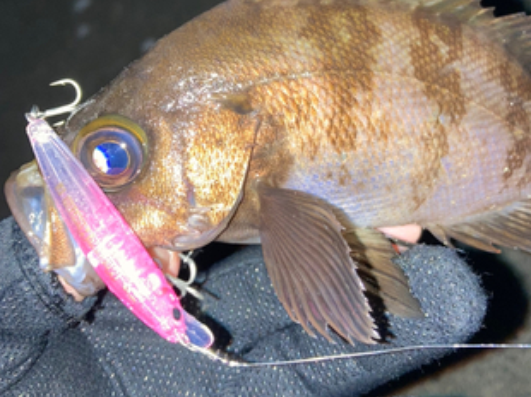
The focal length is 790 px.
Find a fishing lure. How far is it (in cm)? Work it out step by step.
Pixel: (110, 240)
Edge pixels: (28, 113), (196, 349)
Apparent size = √((196 - 28)² + (349 - 113)²) = 290 px
Physical size ≈ 5.5 cm
Distance = focal length · physical size / apparent size = 790 · 5.5 / 290 = 15.0 cm
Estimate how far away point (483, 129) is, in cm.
16.7
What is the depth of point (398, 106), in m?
0.16
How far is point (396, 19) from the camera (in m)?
0.16
